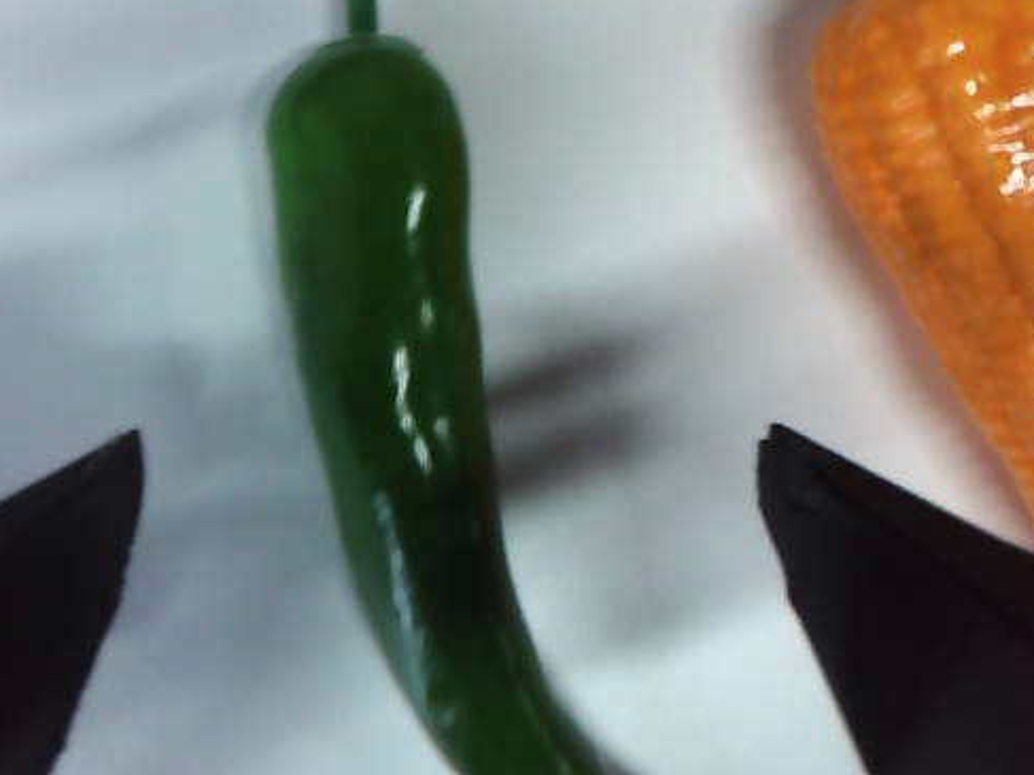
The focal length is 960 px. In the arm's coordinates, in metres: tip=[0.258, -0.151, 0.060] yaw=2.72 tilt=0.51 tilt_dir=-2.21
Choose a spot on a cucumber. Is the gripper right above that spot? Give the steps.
Cucumber: at (398, 372)
Where the gripper would land: (444, 456)
Offset right in the picture: about -0.008 m
Offset up in the picture: about 0.013 m
Picture right, in the arm's axes = (cos(yaw), sin(yaw)) = (cos(2.72), sin(2.72)) = (-0.912, 0.409)
Picture up, in the arm's axes = (-sin(yaw), cos(yaw)) = (-0.409, -0.912)
Move = offset right * picture right + offset up * picture up = -0.008 * (-0.912, 0.409) + 0.013 * (-0.409, -0.912) = (0.002, -0.015) m
Goal = tip + move = (0.258, -0.151) + (0.002, -0.015) = (0.260, -0.166) m
Length of the move = sqrt(0.002^2 + (-0.015)^2) = 0.015 m
Lined up (within 0.02 m)? 0.015 < 0.02, so yes
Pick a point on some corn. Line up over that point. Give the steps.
Corn: at (990, 202)
Where the gripper would land: (444, 456)
Offset right in the picture: about 0.080 m
Offset up in the picture: about 0.037 m
Picture right, in the arm's axes = (cos(yaw), sin(yaw)) = (cos(2.72), sin(2.72)) = (-0.912, 0.409)
Picture up, in the arm's axes = (-sin(yaw), cos(yaw)) = (-0.409, -0.912)
Move = offset right * picture right + offset up * picture up = 0.080 * (-0.912, 0.409) + 0.037 * (-0.409, -0.912) = (-0.088, -0.001) m
Goal = tip + move = (0.258, -0.151) + (-0.088, -0.001) = (0.170, -0.152) m
Length of the move = sqrt((-0.088)^2 + (-0.001)^2) = 0.088 m
Lined up already (within 0.02 m)? 0.088 >= 0.02, so no
